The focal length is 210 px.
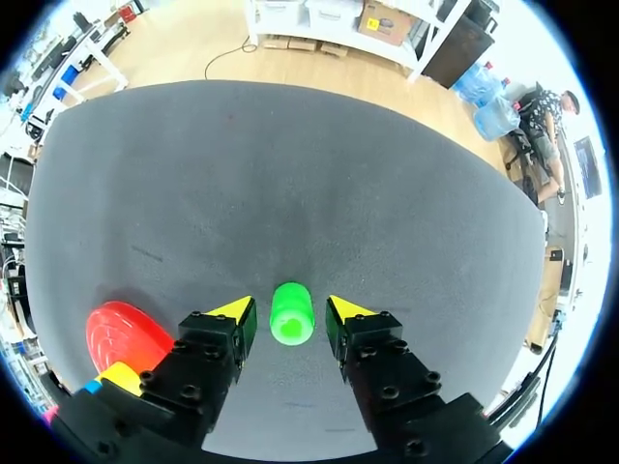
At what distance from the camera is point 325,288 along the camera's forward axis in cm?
15.0

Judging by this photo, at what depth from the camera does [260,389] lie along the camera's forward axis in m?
0.140

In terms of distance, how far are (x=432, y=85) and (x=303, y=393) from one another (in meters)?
1.671

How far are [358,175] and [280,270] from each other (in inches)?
3.82

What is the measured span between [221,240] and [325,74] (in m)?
1.209

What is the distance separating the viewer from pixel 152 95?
162 mm

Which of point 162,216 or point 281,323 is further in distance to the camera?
point 162,216

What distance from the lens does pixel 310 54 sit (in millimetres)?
951

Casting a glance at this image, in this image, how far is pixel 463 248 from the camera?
15.5cm

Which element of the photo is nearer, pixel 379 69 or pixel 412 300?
pixel 412 300

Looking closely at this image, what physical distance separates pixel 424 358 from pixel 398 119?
242mm

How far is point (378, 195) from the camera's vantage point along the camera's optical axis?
6.17 inches

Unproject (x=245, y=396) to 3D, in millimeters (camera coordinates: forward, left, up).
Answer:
(139, 50, -163)

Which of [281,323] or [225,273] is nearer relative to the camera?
[281,323]

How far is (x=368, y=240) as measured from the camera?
0.154m

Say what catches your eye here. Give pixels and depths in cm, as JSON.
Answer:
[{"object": "green cylinder", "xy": [291, 315], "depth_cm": 9.6}]

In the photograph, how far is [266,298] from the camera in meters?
0.148

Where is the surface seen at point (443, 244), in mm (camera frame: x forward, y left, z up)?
(155, -136, -17)
